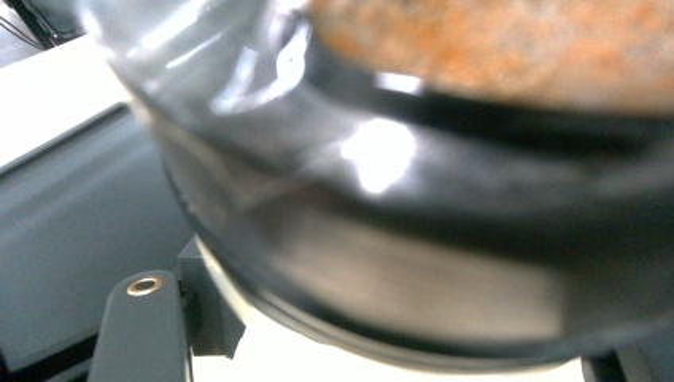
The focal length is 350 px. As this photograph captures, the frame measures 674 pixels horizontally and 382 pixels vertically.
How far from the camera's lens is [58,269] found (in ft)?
0.734

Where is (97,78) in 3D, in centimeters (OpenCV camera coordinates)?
(-23.7, -11.1, 33.9)

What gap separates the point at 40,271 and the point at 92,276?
0.115 ft

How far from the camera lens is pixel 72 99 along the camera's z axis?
12.64 inches

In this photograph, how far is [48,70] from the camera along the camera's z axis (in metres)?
0.342

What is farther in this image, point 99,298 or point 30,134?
point 30,134

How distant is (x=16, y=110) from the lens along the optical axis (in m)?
0.311

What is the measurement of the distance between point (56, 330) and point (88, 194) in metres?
0.100

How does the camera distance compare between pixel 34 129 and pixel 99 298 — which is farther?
pixel 34 129

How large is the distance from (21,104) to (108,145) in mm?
111

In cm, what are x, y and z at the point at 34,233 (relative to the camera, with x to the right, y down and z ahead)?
(-21.1, 2.9, 23.9)

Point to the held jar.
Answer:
[412, 198]

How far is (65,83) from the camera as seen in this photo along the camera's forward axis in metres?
0.333

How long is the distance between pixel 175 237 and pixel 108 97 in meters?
0.180

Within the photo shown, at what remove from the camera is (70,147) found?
0.929 ft

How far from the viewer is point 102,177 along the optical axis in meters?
0.268

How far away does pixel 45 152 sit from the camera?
279mm
